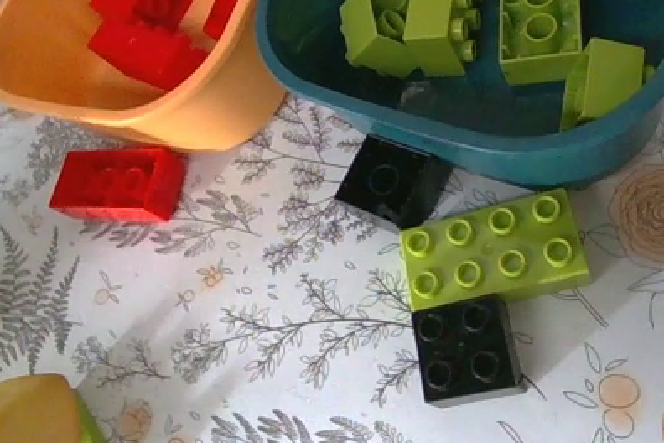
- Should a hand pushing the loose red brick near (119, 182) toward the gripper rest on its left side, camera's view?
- yes
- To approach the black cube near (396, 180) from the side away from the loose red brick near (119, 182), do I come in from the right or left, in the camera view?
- right
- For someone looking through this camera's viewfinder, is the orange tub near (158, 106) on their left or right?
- left
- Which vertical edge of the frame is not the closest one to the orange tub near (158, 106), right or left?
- right
